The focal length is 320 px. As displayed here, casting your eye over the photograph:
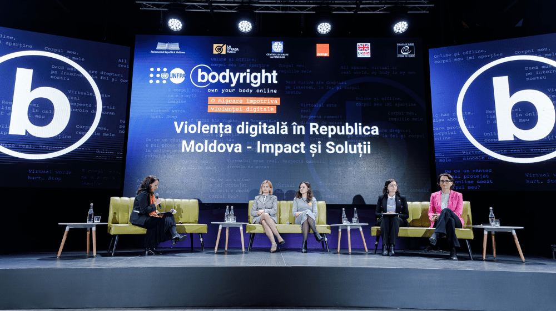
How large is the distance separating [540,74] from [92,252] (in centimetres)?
679

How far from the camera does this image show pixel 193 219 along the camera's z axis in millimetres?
4648

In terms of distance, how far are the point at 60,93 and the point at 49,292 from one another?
10.9ft

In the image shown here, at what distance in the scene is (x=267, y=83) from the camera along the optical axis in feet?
17.3

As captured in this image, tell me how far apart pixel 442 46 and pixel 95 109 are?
5.62 m

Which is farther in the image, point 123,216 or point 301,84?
point 301,84

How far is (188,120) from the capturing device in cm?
507

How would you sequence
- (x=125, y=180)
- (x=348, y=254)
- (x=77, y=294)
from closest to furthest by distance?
(x=77, y=294) → (x=348, y=254) → (x=125, y=180)

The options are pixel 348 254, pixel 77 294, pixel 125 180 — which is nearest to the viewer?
pixel 77 294

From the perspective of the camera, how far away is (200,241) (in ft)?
15.0

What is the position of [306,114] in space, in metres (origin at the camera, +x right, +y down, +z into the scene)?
(0.46, -0.65, 5.18)

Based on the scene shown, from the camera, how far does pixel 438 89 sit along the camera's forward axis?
518 cm

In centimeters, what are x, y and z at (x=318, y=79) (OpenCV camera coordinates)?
(65, -124, 525)

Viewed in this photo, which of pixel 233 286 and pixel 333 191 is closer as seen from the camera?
pixel 233 286

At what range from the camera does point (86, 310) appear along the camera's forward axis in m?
2.60

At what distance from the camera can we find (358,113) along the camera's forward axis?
518cm

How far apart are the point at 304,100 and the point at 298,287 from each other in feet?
10.5

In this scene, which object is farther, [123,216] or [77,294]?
[123,216]

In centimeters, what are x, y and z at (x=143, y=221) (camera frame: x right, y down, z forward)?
(-161, 79, 388)

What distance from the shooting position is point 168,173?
4953 millimetres

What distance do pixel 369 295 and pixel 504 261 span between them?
1.94 meters

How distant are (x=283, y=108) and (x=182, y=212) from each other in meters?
2.22

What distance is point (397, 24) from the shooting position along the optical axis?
529 cm
